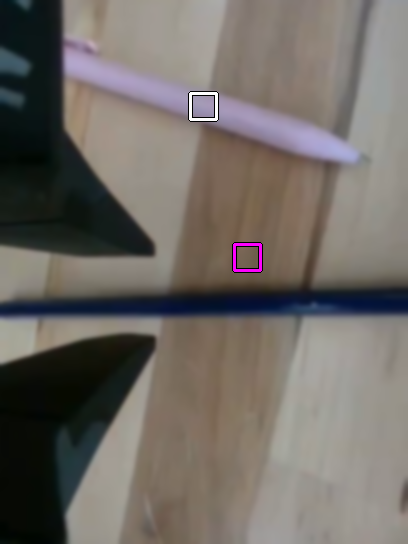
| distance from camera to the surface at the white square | 11.5 cm |
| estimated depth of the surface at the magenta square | 11.6 cm |
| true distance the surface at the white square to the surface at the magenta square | 5.0 cm |
